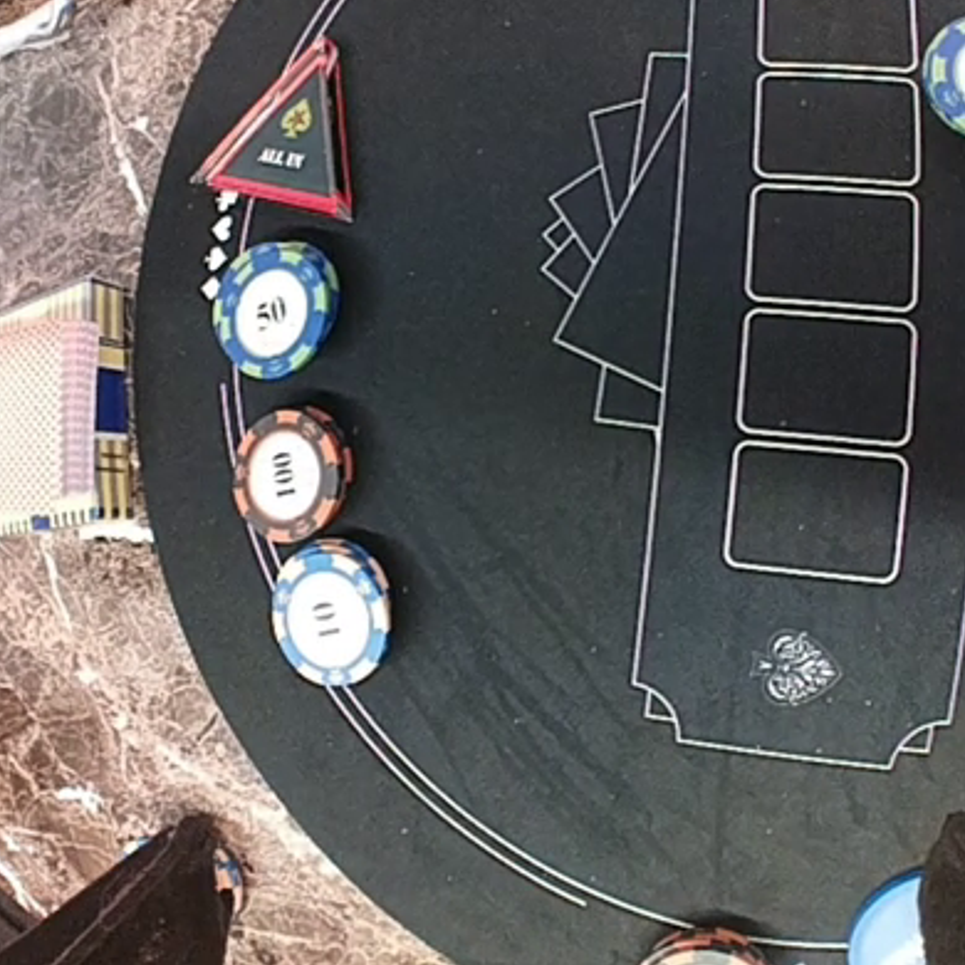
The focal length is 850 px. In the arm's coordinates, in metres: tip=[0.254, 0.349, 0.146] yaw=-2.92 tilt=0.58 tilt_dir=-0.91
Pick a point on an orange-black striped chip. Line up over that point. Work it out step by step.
Orange-black striped chip: pixel (293, 456)
Where the gripper would land: (708, 684)
Error right in the picture ≈ -0.121 m
Error up in the picture ≈ 0.063 m
Picture right, in the arm's axes = (cos(yaw), sin(yaw)) = (cos(-2.92), sin(-2.92)) = (-0.976, -0.220)
Picture up, in the arm's axes = (-sin(yaw), cos(yaw)) = (0.220, -0.976)
Move = error right × picture right + error up × picture up = -0.121 × (-0.976, -0.220) + 0.063 × (0.220, -0.976) = (0.132, -0.035) m
New position = tip + move = (0.254, 0.349) + (0.132, -0.035) = (0.386, 0.314) m
Distance to move = √(0.132² + (-0.035)²) = 0.137 m
Lined up before moving (within 0.02 m)? 0.137 ≥ 0.02, so no
